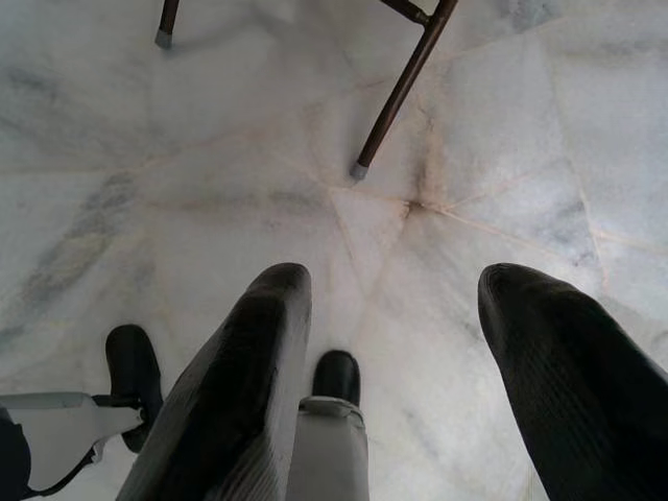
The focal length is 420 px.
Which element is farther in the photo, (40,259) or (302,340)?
(40,259)

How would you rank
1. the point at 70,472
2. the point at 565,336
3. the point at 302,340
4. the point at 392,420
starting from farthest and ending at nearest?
the point at 392,420 → the point at 70,472 → the point at 302,340 → the point at 565,336

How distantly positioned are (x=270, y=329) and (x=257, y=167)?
65.1 cm

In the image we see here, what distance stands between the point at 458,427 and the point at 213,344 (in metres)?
0.670

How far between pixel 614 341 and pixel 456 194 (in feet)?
2.105

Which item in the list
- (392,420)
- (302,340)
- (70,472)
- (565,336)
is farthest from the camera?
(392,420)

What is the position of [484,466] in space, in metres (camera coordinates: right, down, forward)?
(0.237, 0.335, 0.635)

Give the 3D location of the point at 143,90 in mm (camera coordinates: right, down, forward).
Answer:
(-314, -262, 716)

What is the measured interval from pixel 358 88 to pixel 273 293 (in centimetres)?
67.3

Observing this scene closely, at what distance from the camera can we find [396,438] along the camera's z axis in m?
0.640

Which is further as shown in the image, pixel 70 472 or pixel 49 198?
pixel 49 198

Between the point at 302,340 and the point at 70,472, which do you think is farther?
the point at 70,472

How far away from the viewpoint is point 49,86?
0.731m

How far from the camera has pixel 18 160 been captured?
0.714 metres

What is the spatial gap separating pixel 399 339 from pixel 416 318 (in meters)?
0.043

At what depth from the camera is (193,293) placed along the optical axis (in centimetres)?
67.7

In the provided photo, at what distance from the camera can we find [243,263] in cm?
67.9

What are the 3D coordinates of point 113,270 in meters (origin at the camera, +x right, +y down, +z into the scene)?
(-0.349, 0.042, 0.686)

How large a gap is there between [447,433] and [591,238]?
0.382 meters

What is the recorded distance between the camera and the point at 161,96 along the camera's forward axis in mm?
713

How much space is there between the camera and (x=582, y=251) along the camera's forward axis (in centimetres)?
66.4

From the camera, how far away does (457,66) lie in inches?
27.14

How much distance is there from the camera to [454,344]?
2.147ft
